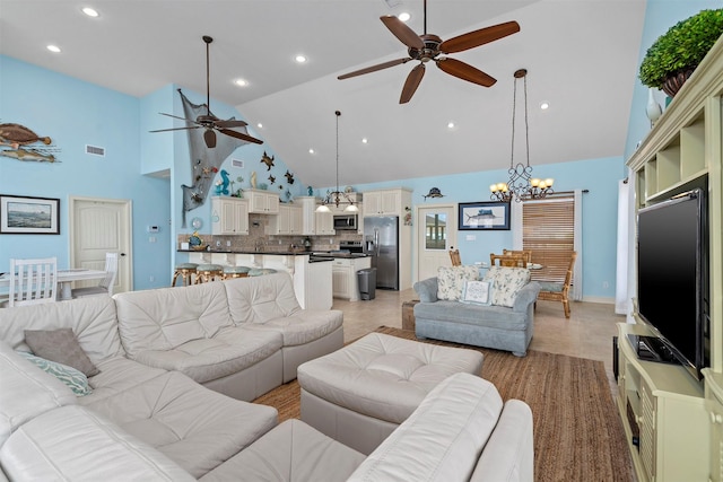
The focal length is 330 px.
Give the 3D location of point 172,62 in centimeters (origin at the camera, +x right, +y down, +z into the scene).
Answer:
(-281, -265, 493)

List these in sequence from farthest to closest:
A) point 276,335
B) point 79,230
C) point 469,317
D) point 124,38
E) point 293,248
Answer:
point 293,248 > point 79,230 > point 124,38 > point 469,317 > point 276,335

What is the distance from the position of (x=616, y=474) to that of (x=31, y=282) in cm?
539

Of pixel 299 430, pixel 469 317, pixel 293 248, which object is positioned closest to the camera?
pixel 299 430

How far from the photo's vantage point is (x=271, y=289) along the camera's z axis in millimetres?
3324

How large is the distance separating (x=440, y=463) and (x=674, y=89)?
2.00 m

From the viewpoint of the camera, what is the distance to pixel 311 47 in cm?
451

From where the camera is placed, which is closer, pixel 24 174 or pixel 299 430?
pixel 299 430

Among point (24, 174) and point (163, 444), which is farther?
point (24, 174)

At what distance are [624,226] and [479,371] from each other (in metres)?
4.48

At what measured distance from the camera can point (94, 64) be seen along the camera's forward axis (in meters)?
4.96

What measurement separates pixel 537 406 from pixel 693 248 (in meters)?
1.61

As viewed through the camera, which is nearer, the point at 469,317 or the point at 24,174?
the point at 469,317

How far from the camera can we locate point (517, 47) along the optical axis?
14.0 ft

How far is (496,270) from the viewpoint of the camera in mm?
3914

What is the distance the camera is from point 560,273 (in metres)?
6.22

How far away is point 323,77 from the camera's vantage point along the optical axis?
5418 mm

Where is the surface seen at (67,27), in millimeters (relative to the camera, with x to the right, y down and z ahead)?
(-3652, -2650, 4121)

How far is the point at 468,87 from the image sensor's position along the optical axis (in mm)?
5051

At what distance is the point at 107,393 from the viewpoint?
1679mm

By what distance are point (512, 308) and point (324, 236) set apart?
19.8ft

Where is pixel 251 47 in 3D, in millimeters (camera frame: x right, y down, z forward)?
(-1498, -2627, 4516)

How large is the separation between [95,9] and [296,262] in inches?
149
